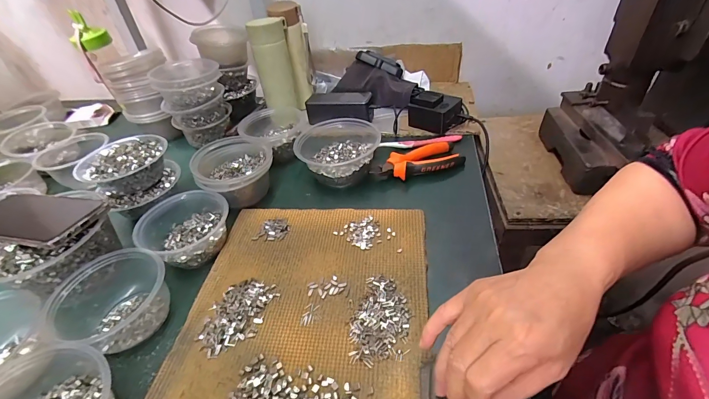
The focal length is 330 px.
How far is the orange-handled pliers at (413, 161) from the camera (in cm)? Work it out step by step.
Edge pixels: (372, 173), (459, 154)
Physical size across the view ≈ 14.6 cm
Size in the image = sqrt((459 - 372)^2 + (173 - 154)^2) = 89 px
Depth = focal length * physical size / size in the image = 330 * 14.6 / 89 = 54.1 cm
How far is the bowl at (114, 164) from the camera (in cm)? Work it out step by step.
Edge pixels: (73, 176), (167, 144)
Physical size across the view ≈ 15.0 cm
Size in the image = sqrt((167 - 73)^2 + (176 - 144)^2) = 99 px
Depth = focal length * physical size / size in the image = 330 * 15.0 / 99 = 50.0 cm
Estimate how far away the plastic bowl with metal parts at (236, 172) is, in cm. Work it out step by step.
Edge pixels: (189, 163), (272, 163)
Physical size across the view ≈ 12.9 cm
Size in the image = 272 - 189 = 83 px
Depth = focal length * physical size / size in the image = 330 * 12.9 / 83 = 51.3 cm
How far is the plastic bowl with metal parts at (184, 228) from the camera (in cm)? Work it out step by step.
Edge pixels: (133, 229), (227, 229)
Physical size across the view ≈ 12.7 cm
Size in the image = 227 - 133 = 94 px
Depth = focal length * physical size / size in the image = 330 * 12.7 / 94 = 44.6 cm
